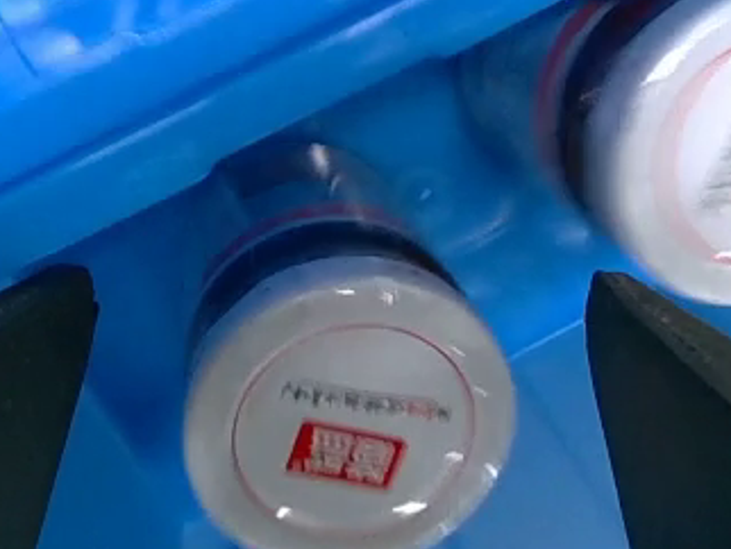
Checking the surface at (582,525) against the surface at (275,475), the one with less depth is the surface at (275,475).
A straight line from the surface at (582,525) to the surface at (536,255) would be 80 mm long.
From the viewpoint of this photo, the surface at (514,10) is 123 mm away.
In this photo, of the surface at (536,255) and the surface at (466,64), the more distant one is the surface at (536,255).
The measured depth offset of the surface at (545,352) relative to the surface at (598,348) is 128 mm.
